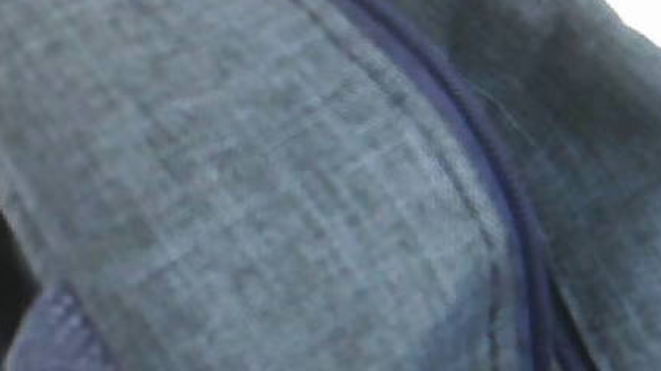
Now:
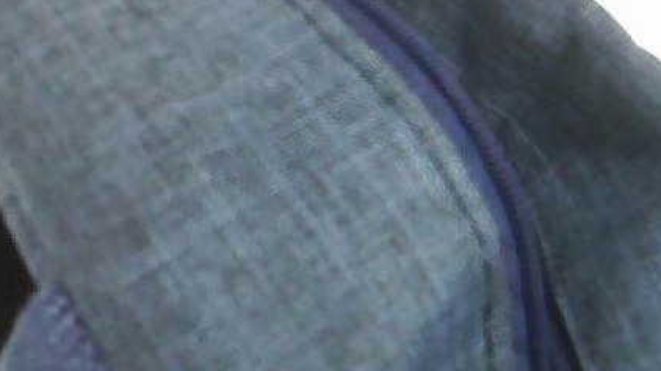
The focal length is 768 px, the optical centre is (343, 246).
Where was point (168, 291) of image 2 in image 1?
[176, 291]
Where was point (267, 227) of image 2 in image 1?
[276, 227]
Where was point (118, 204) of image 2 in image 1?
[123, 203]
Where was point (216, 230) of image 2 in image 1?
[225, 230]
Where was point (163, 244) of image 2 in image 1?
[171, 244]
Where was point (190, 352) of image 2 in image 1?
[199, 354]
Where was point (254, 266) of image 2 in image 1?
[263, 267]
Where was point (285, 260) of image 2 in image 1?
[294, 260]
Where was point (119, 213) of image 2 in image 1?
[125, 211]
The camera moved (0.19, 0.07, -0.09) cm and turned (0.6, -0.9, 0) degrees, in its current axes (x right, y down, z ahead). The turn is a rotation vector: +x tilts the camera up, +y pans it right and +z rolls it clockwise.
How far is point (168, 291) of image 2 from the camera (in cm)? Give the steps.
Match in image 1: (176, 291)
Lens distortion: small
Without the rotation = (176, 291) rotated by (-0.6, 0.9, 0) degrees = (188, 299)
Parallax in x = 188 − 168 = 20 px
Pixels from centre = 188 − 343 = -155 px
Depth = (focal length × move right − pixels from centre × move ahead) ÷ parallax = (768 × 0.19 − (-155) × (-0.09)) ÷ 20 = (145.92 − 13.95) ÷ 20 = 131.97 ÷ 20 = 6.6 cm
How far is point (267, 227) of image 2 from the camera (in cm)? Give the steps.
Match in image 1: (276, 227)
Lens distortion: small
Without the rotation = (276, 227) rotated by (-0.6, 0.9, 0) degrees = (288, 235)
Parallax in x = 288 − 267 = 21 px
Pixels from centre = 288 − 343 = -55 px
Depth = (focal length × move right − pixels from centre × move ahead) ÷ parallax = (768 × 0.19 − (-55) × (-0.09)) ÷ 21 = (145.92 − 4.95) ÷ 21 = 140.97 ÷ 21 = 6.7 cm
